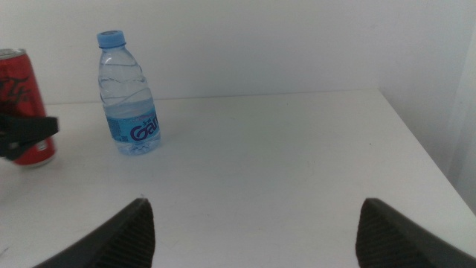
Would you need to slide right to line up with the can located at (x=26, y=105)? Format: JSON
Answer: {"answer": false}
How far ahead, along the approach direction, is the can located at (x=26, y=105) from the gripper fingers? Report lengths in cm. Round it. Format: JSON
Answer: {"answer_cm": 31}
